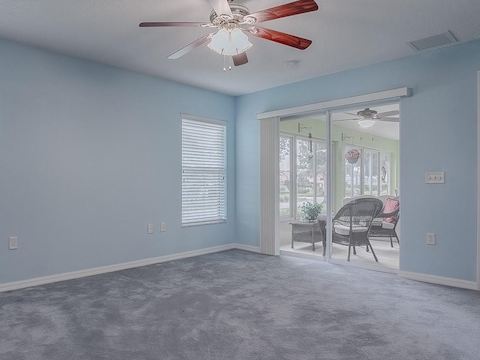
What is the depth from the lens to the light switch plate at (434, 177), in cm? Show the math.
Edges: (425, 177), (444, 177)
Actual size parallel to the image plane: about 21.1 cm
Size in the image = 444 - 425 = 19 px
Focal length: about 370 px
Depth = focal length * actual size / size in the image = 370 * 21.1 / 19 = 410.9 cm
